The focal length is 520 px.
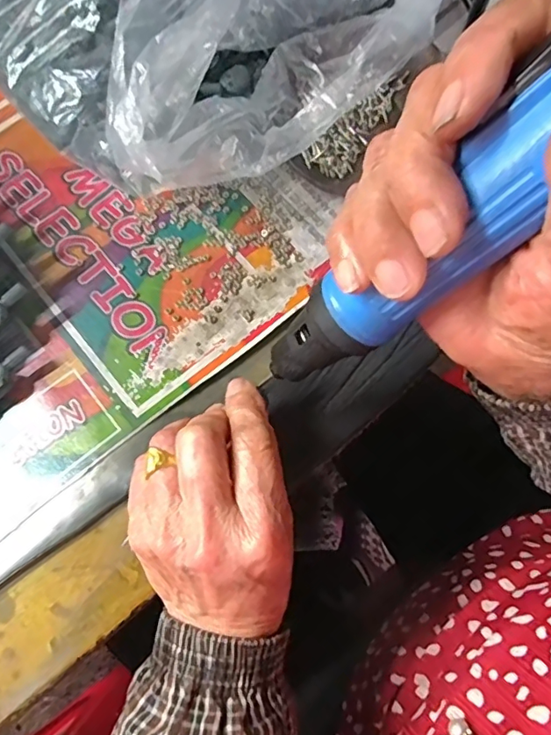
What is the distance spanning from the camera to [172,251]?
1.046 ft

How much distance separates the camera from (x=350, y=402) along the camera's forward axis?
0.284 metres

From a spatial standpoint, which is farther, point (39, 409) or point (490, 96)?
point (39, 409)

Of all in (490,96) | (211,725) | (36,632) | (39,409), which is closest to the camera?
(490,96)

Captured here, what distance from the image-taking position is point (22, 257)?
31.7 centimetres

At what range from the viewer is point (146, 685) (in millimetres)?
233

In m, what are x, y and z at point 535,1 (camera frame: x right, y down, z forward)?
(0.063, -0.088, 0.138)

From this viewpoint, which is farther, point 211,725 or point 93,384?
point 93,384

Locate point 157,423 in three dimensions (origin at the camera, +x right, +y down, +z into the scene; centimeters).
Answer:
(-6.6, 3.3, 27.9)

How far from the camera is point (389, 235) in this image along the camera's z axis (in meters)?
0.159

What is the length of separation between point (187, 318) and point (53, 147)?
14.8cm

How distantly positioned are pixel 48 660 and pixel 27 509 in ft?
0.250

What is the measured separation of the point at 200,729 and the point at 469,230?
0.723 ft

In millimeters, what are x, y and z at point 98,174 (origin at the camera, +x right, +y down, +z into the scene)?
(-111, -116, 329)

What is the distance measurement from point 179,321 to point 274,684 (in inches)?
7.80

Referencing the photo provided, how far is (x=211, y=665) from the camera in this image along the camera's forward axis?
222 millimetres

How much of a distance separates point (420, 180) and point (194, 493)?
136 millimetres

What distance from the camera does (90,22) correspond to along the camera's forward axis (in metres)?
0.314

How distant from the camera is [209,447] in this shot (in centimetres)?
20.6

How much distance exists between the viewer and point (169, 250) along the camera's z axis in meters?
0.319

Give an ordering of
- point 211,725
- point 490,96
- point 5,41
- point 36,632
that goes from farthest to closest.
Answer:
point 5,41, point 36,632, point 211,725, point 490,96

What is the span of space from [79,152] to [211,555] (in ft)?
0.858

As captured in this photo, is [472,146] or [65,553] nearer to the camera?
[472,146]
